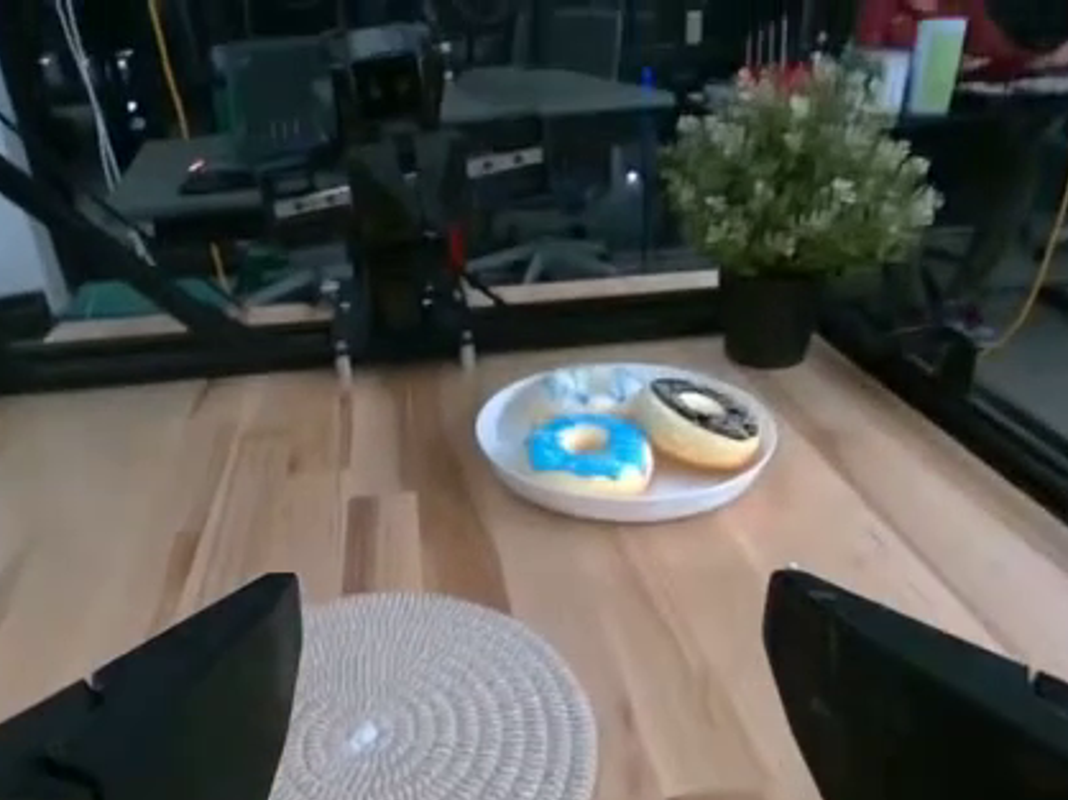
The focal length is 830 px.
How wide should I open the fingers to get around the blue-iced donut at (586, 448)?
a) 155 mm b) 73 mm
b)
